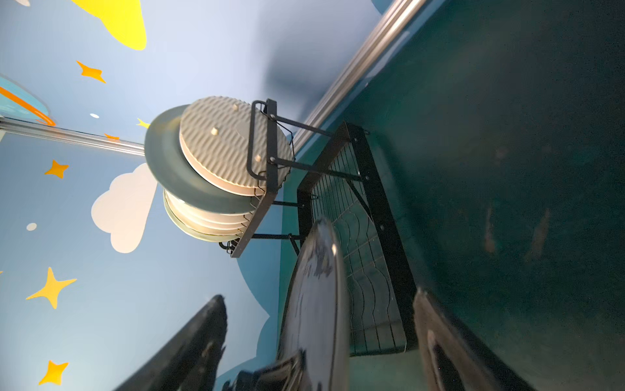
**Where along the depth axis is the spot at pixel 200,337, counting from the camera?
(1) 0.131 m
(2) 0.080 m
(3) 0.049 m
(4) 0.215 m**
(2) 0.080 m

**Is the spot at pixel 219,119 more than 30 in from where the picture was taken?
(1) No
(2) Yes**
(1) No

